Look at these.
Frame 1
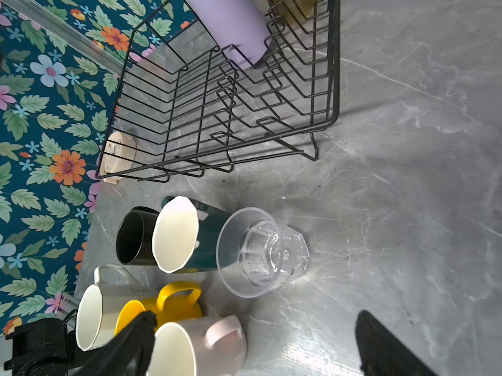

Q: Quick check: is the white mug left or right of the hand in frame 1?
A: left
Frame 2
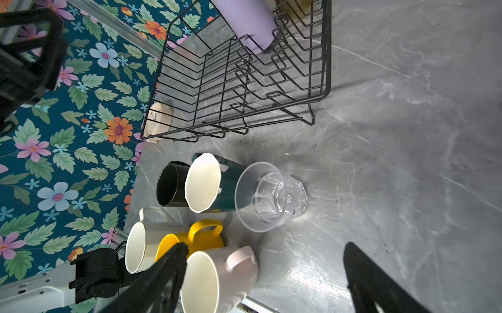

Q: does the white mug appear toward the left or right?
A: left
